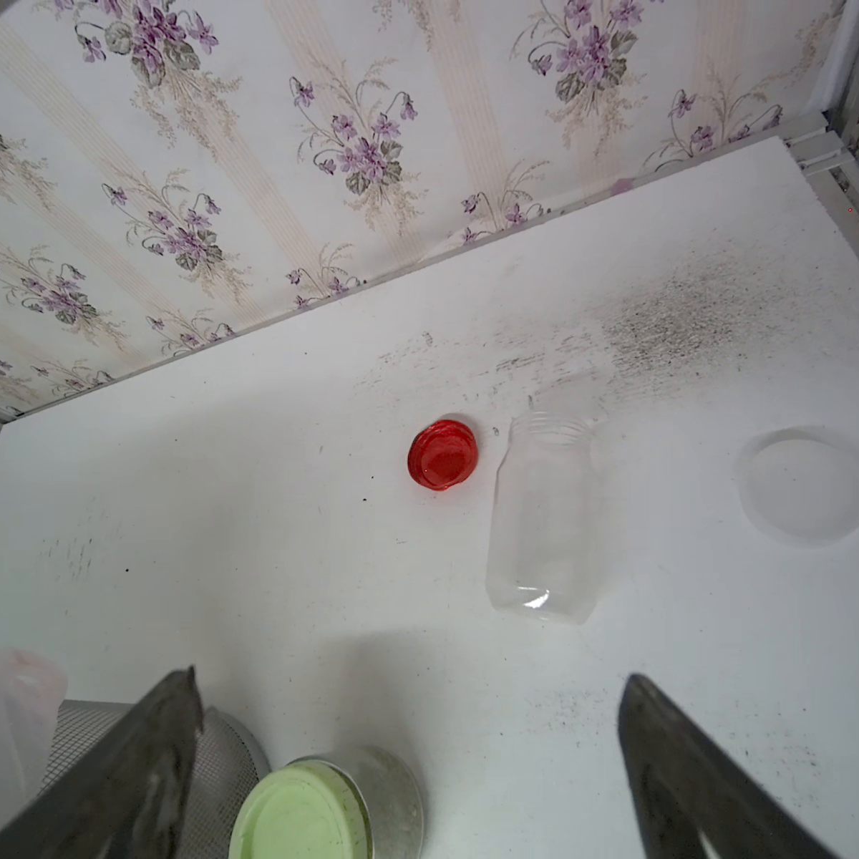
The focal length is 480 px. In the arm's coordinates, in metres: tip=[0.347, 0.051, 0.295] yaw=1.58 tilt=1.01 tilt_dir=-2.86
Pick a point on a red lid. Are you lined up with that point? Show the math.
Red lid: pixel (443, 454)
Where the gripper would land, going straight down: (573, 704)
Error right in the picture: about -0.085 m
Error up in the picture: about 0.188 m
Picture right, in the arm's axes = (cos(yaw), sin(yaw)) = (cos(1.58), sin(1.58)) = (-0.009, 1.000)
Picture up, in the arm's axes = (-sin(yaw), cos(yaw)) = (-1.000, -0.009)
Move = error right * picture right + error up * picture up = -0.085 * (-0.009, 1.000) + 0.188 * (-1.000, -0.009) = (-0.187, -0.087) m
New position = tip + move = (0.347, 0.051) + (-0.187, -0.087) = (0.160, -0.036) m
Length of the move = sqrt((-0.187)^2 + (-0.087)^2) = 0.206 m
Lined up (within 0.02 m)? 0.206 >= 0.02, so no
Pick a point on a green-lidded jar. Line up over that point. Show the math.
Green-lidded jar: pixel (338, 807)
Where the gripper would land, going straight down: (573, 704)
Error right in the picture: about -0.119 m
Error up in the picture: about -0.048 m
Picture right, in the arm's axes = (cos(yaw), sin(yaw)) = (cos(1.58), sin(1.58)) = (-0.009, 1.000)
Picture up, in the arm's axes = (-sin(yaw), cos(yaw)) = (-1.000, -0.009)
Move = error right * picture right + error up * picture up = -0.119 * (-0.009, 1.000) + (-0.048) * (-1.000, -0.009) = (0.049, -0.119) m
New position = tip + move = (0.347, 0.051) + (0.049, -0.119) = (0.396, -0.068) m
Length of the move = sqrt(0.049^2 + (-0.119)^2) = 0.129 m
Lined up before the move (within 0.02 m)? 0.129 >= 0.02, so no
